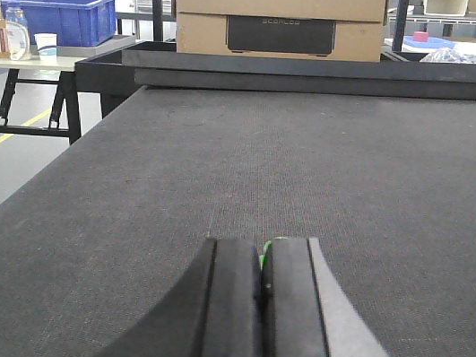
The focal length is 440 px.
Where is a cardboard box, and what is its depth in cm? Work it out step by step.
Pixel: (281, 4)
Edges: (173, 2), (384, 11)
Size in the image = sqrt((384 - 173)^2 + (11 - 2)^2) = 211 px
Real size ≈ 47.9 cm
Depth = focal length * real size / size in the image = 440 * 47.9 / 211 = 99.9 cm
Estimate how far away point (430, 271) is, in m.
0.386
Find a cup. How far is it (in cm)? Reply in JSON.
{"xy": [47, 47], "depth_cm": 156.5}
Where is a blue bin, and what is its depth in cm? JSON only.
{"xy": [62, 19], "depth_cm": 165.6}
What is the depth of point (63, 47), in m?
1.644
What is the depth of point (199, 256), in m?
0.103
